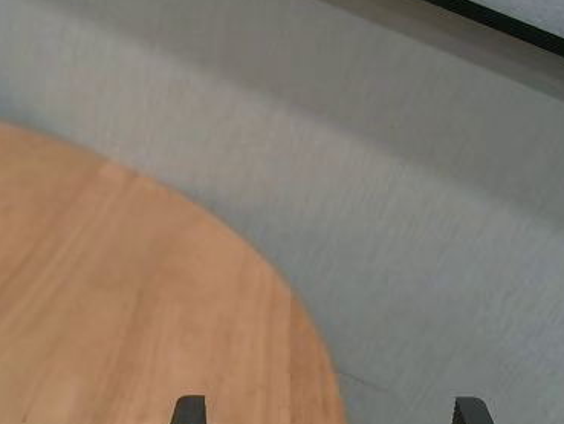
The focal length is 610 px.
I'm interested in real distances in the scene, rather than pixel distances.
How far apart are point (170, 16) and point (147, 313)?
274mm

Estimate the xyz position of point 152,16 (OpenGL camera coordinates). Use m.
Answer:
(-0.115, 0.172, -0.547)

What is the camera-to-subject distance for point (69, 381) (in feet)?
1.087

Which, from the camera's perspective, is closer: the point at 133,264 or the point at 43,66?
the point at 133,264

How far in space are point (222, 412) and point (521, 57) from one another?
349 millimetres

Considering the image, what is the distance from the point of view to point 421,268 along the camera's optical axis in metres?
0.554

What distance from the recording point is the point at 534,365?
553mm

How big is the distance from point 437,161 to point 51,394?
0.355 m

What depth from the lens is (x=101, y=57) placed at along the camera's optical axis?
0.573 m

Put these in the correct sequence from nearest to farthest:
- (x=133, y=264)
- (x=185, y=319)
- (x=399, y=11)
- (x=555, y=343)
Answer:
(x=185, y=319) → (x=133, y=264) → (x=399, y=11) → (x=555, y=343)

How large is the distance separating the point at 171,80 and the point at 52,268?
22.2 cm

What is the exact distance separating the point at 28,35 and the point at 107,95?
3.72 inches

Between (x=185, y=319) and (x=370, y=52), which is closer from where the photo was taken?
(x=185, y=319)

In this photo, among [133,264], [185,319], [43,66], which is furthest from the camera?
[43,66]

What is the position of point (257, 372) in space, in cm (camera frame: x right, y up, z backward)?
(-1.6, -10.5, -39.0)

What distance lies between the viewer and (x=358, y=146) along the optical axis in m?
0.534

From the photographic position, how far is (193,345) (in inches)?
15.48

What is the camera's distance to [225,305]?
0.446 metres

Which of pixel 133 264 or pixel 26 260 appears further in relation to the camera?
pixel 133 264

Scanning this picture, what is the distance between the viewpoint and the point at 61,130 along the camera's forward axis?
611 millimetres

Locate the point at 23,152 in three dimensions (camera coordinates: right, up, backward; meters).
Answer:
(-0.236, 0.054, -0.559)

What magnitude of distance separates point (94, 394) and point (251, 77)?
31.4 centimetres

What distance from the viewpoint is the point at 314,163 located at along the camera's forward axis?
0.550 metres
